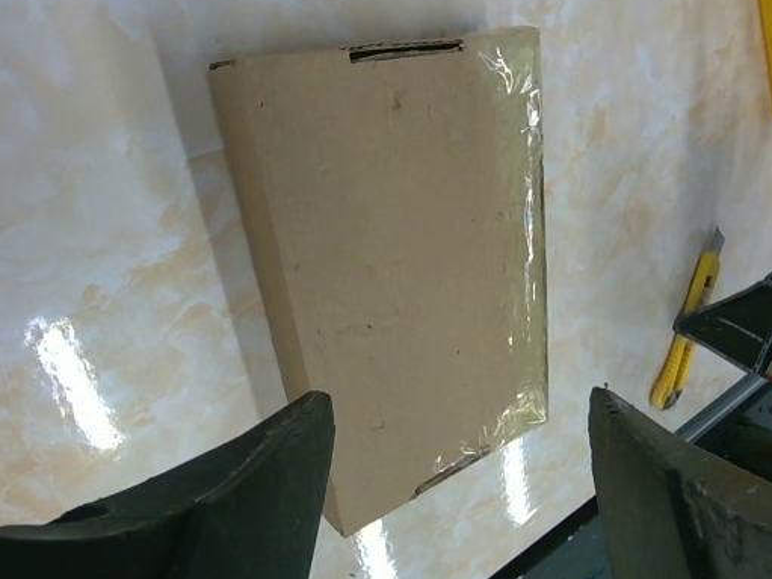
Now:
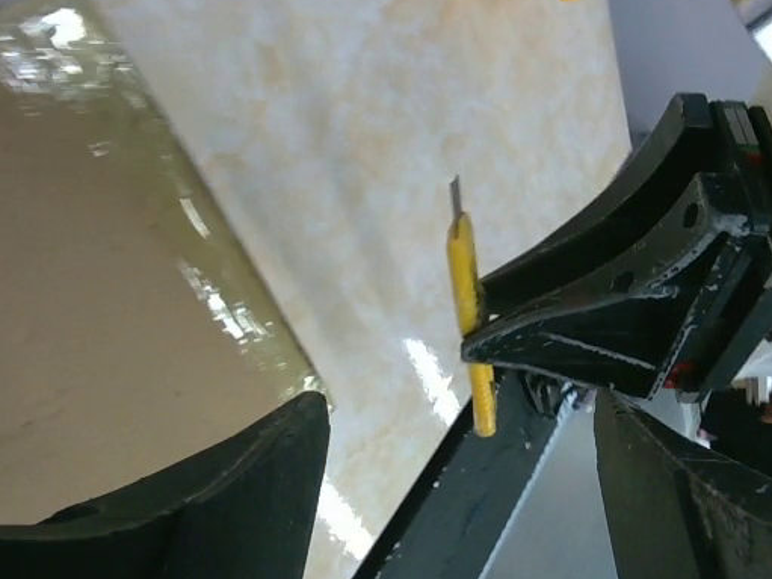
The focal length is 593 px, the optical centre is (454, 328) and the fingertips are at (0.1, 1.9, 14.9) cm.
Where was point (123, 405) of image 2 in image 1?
[424, 342]
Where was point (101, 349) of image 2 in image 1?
[432, 292]
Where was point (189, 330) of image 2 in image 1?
[485, 305]
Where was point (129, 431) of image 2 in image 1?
[419, 365]
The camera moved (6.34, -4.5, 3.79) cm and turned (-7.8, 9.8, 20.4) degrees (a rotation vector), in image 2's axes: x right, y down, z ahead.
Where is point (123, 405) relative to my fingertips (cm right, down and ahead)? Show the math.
Same point in image 1: (424, 342)
Lens distortion: small
Without the rotation = (424, 342) rotated by (7.8, -9.8, -20.4) degrees = (315, 290)
Parallax in x = 315 - 123 = 192 px
Pixels from centre = 315 - 454 = -139 px
Depth = (focal length × move right - pixels from centre × move ahead) / parallax = (593 × 6.34 - (-139) × 3.79) / 192 = (3759.62 - (-526.81)) / 192 = 4286.43 / 192 = 22.3 cm
Right of the camera ≈ -12.6 cm
Down from the camera ≈ 2.9 cm
Offset = (right, down, depth) - fingertips = (-12.6, 2.9, 22.3) - (0.1, 1.9, 14.9) = (-12.7, 1.0, 7.4) cm
Would the fingertips close on that exact spot? no
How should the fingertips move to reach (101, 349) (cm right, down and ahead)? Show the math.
Same point in image 1: (432, 292)
Lens distortion: small
Without the rotation = (432, 292) rotated by (7.8, -9.8, -20.4) degrees = (303, 238)
Parallax in x = 303 - 101 = 202 px
Pixels from centre = 303 - 454 = -151 px
Depth = (focal length × move right - pixels from centre × move ahead) / parallax = (593 × 6.34 - (-151) × 3.79) / 202 = (3759.62 - (-572.29)) / 202 = 4331.91 / 202 = 21.4 cm
Right of the camera ≈ -12.9 cm
Down from the camera ≈ 0.8 cm
Offset = (right, down, depth) - fingertips = (-12.9, 0.8, 21.4) - (0.1, 1.9, 14.9) = (-13.0, -1.1, 6.5) cm
Would the fingertips close on that exact spot? no
